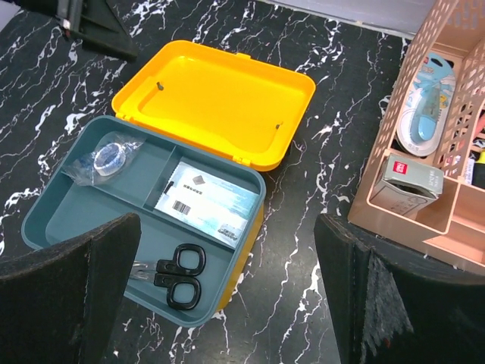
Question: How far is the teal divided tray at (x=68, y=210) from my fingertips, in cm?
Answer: About 25.1 centimeters

